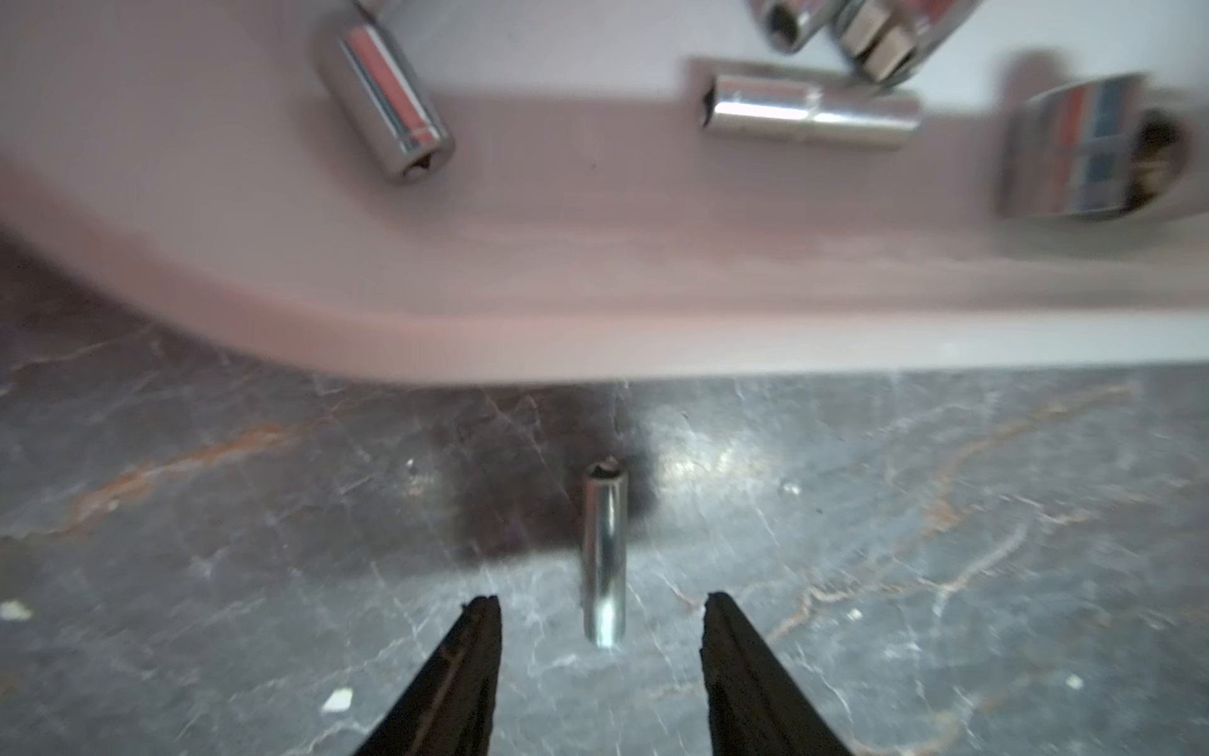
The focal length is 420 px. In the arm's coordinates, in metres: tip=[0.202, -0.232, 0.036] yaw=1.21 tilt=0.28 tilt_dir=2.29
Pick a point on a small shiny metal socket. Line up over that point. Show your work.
Small shiny metal socket: pixel (606, 481)
Spot straight below the gripper: (590, 554)
Error right in the image ≈ 0.004 m
Error up in the image ≈ 0.020 m
Image right, in the arm's axes = (cos(yaw), sin(yaw)) = (cos(1.21), sin(1.21)) = (0.353, 0.936)
Image up, in the arm's axes = (-sin(yaw), cos(yaw)) = (-0.936, 0.353)
Move = error right · image right + error up · image up = 0.004 · (0.353, 0.936) + 0.020 · (-0.936, 0.353) = (-0.017, 0.011) m
Target = tip + move = (0.202, -0.232) + (-0.017, 0.011) = (0.185, -0.221) m
Distance to move = √((-0.017)² + 0.011²) = 0.02025 m
Lined up before moving (within 0.02 m)? 0.02025 ≥ 0.02, so no
